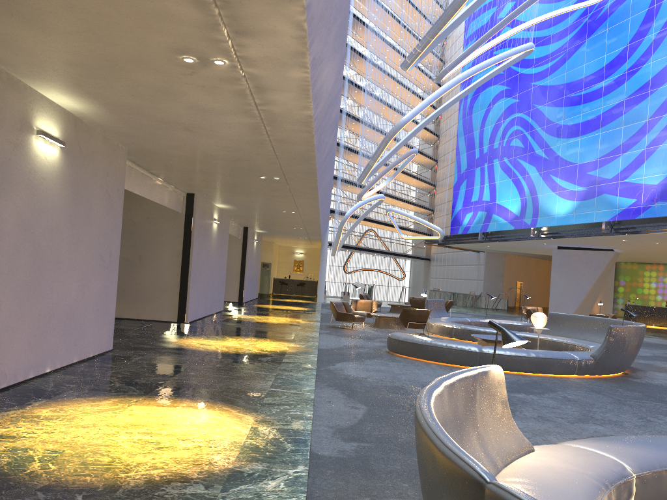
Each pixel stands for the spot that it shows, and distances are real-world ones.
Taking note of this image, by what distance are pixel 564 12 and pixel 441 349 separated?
19394mm

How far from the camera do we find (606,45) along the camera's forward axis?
92.2 ft

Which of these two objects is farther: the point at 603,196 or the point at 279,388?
the point at 603,196

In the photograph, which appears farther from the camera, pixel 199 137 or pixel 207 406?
pixel 199 137

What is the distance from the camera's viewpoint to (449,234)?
54870 mm

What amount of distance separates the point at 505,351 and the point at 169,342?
20.9ft

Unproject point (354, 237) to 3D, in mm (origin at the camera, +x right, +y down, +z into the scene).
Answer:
(1673, -2645, 47084)

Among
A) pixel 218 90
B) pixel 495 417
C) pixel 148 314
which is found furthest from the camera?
pixel 148 314

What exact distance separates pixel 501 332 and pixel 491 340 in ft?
28.6

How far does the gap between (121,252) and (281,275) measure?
91.0ft

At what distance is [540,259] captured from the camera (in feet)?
167

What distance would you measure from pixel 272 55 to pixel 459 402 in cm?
344

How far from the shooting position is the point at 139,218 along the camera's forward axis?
15.2 m

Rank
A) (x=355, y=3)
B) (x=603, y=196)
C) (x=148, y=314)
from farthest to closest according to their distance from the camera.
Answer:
(x=355, y=3)
(x=603, y=196)
(x=148, y=314)

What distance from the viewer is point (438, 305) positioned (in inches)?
749

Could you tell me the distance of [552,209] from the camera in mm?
30995

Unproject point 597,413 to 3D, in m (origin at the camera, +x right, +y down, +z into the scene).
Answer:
(3.42, 1.86, 7.47)

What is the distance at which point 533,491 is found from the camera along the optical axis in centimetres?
318

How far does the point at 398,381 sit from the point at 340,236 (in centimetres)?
2528

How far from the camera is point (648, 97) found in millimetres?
25488

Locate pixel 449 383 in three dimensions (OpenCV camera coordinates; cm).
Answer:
(67, 66, 333)

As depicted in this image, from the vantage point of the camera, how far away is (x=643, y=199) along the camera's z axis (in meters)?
25.4
